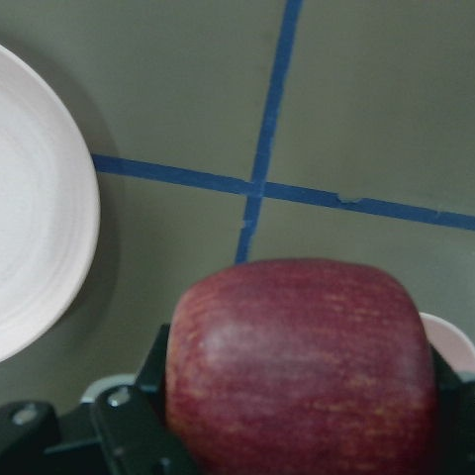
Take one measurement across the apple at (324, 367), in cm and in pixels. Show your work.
Real size ≈ 6.6 cm
Edge pixels: (166, 367), (431, 367)
Size in pixels = 431 − 166 = 265 px
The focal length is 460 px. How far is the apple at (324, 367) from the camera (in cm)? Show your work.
Depth = focal length × real size / size in pixels = 460 × 6.6 / 265 = 11.5 cm
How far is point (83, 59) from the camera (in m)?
0.267
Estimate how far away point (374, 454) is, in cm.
10.3
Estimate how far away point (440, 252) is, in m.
0.320
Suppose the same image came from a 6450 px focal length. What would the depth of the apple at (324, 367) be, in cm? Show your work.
Depth = focal length × real size / size in pixels = 6450 × 6.6 / 265 = 160.6 cm
